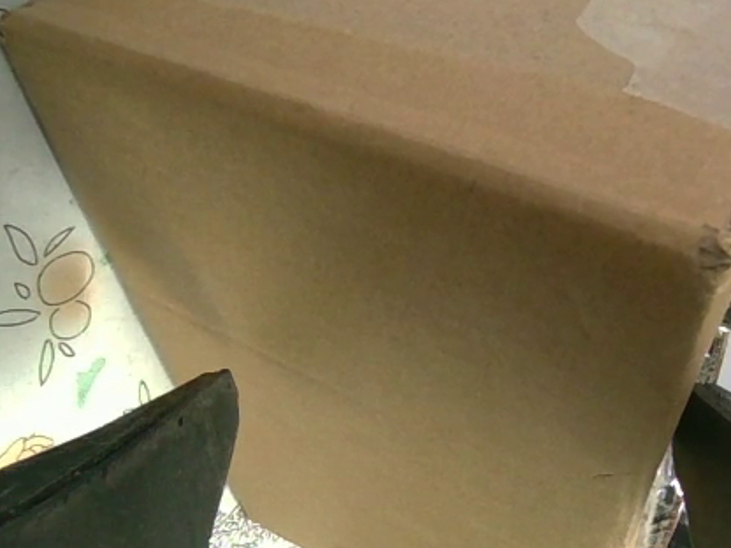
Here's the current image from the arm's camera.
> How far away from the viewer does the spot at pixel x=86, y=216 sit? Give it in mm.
158
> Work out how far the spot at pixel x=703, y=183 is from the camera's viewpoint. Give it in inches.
3.3
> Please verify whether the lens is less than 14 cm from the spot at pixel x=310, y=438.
no
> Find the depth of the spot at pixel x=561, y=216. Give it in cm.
8.5
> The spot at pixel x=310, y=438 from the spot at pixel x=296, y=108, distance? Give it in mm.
90
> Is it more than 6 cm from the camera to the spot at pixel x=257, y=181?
yes
